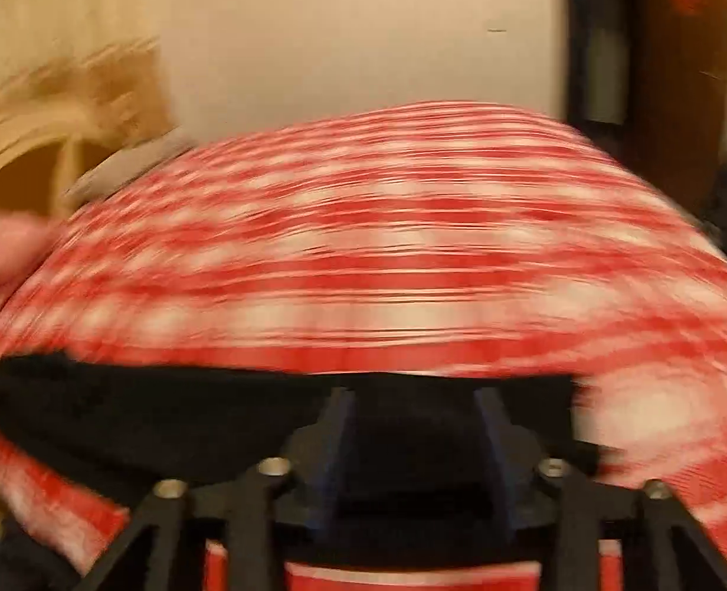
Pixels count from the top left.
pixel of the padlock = not found
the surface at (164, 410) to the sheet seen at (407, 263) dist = 0.32 m
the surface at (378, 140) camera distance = 0.96 m
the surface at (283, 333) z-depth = 0.37 m
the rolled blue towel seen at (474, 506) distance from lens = no rolled blue towel in this image
